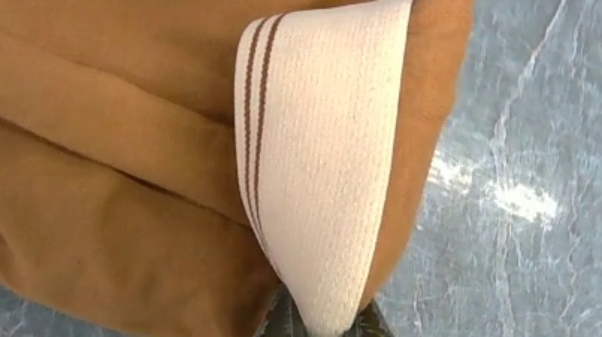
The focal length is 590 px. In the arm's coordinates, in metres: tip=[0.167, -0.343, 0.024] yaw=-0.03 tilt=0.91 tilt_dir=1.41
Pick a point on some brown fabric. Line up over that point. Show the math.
Brown fabric: pixel (50, 18)
Going straight down, the gripper lands at: (321, 293)
Error right in the picture ≈ -0.066 m
Error up in the picture ≈ 0.068 m
Picture right, in the arm's axes = (cos(yaw), sin(yaw)) = (cos(-0.03), sin(-0.03)) = (1.000, -0.030)
Picture up, in the arm's axes = (-sin(yaw), cos(yaw)) = (0.030, 1.000)
Move = error right × picture right + error up × picture up = -0.066 × (1.000, -0.030) + 0.068 × (0.030, 1.000) = (-0.064, 0.070) m
Goal = tip + move = (0.167, -0.343) + (-0.064, 0.070) = (0.103, -0.273) m
Length of the move = √((-0.064)² + 0.070²) = 0.095 m
Already lined up (within 0.02 m)? 0.095 ≥ 0.02, so no
